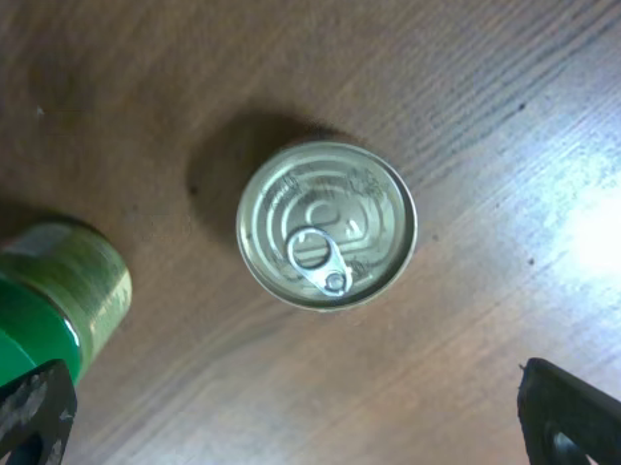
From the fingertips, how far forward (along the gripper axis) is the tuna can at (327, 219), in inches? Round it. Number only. 4
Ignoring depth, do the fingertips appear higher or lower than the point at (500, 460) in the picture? higher
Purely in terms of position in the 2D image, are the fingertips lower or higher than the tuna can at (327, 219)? lower
